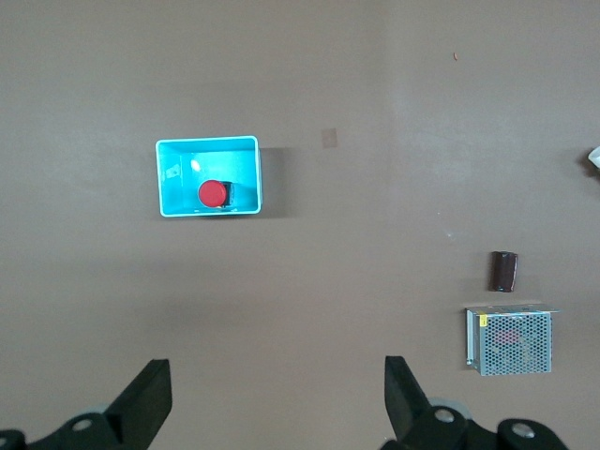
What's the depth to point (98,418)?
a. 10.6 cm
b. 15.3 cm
a
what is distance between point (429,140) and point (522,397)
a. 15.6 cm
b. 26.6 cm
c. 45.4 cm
c
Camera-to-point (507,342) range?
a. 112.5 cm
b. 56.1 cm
b
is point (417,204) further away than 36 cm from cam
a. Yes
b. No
a
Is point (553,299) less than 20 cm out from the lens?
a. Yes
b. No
b
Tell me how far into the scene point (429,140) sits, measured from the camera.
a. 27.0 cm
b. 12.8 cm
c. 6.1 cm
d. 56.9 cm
d
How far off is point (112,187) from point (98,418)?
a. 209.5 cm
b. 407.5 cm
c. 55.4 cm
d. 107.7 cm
c
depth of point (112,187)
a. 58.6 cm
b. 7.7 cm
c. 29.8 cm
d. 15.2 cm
a
